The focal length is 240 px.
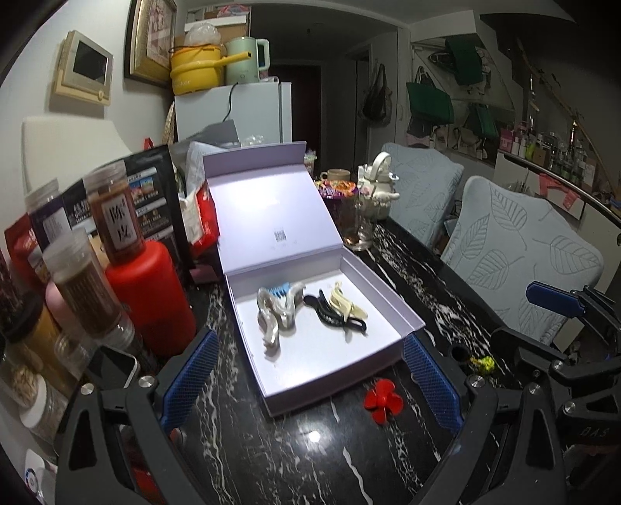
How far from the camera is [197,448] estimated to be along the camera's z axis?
0.191 meters

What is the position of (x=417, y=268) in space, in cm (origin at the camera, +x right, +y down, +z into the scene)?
(23.4, 1.2, 48.0)

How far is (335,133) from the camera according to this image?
321.9 cm

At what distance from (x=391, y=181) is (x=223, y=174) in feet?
1.441

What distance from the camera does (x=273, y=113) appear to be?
2.877ft

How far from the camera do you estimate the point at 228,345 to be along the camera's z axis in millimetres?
325

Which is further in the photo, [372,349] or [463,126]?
[463,126]

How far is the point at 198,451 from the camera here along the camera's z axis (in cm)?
18.8

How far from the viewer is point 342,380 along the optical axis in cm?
25.4

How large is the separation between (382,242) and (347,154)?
9.744ft

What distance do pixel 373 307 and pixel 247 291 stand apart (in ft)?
0.709

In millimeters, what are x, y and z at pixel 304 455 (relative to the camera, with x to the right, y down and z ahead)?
(-5, 211, 198)

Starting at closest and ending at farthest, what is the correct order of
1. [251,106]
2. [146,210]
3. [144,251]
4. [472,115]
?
[144,251] < [146,210] < [251,106] < [472,115]

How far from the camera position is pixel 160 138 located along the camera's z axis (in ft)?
2.525

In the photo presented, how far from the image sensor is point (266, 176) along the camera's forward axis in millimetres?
475

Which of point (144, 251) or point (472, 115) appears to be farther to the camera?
point (472, 115)

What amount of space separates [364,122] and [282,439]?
10.321 ft

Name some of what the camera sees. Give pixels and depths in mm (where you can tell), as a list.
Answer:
- phone (113, 365)
- red bottle (151, 295): 243 mm
- open lilac box (341, 383): 258 mm
- glass cup (359, 229)
- red clip (384, 399): 230 mm
